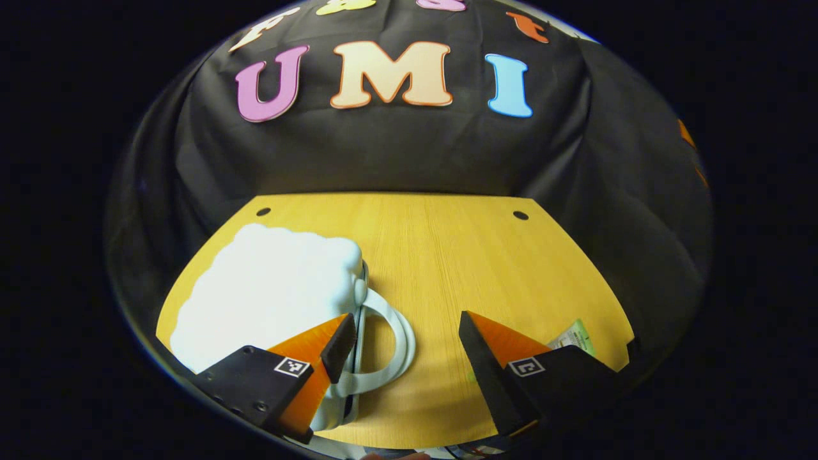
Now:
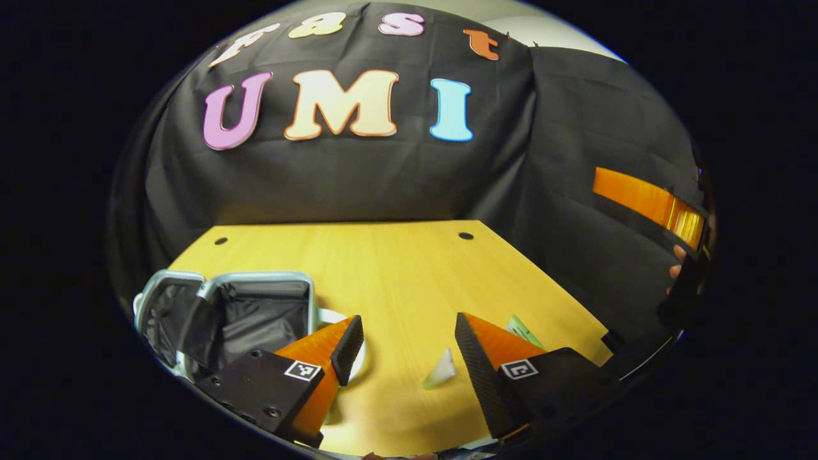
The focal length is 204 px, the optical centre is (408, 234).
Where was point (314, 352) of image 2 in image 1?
on the gripper
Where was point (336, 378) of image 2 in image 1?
on the gripper
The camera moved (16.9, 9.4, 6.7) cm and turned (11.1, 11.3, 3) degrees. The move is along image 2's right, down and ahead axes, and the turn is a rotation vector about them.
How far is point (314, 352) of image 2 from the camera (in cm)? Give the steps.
Match in image 1: it moves with the camera, so can't triangulate
Estimated depth ≈ 8.0 cm
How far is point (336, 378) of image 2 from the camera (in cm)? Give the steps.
Match in image 1: it moves with the camera, so can't triangulate
Estimated depth ≈ 7.1 cm
